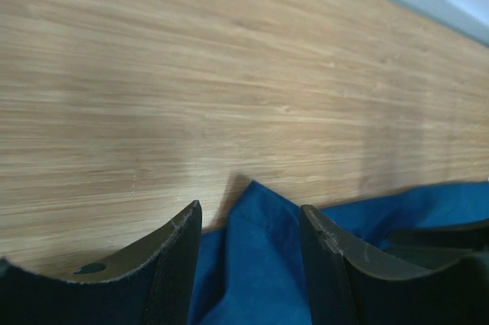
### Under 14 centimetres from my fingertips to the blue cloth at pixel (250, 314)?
Yes.

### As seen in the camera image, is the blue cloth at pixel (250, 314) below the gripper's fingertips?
Yes.

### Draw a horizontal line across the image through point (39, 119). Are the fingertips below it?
Yes.

